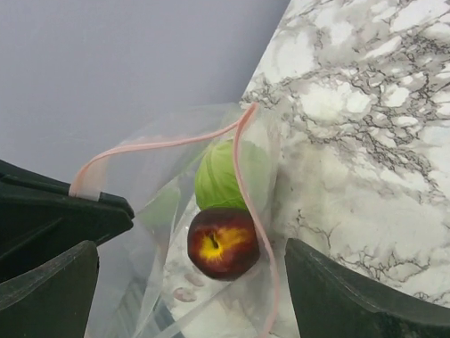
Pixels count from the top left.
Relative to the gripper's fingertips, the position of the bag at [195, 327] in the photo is lower.
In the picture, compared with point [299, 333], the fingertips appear higher.
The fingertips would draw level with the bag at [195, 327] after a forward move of 0.086 m.
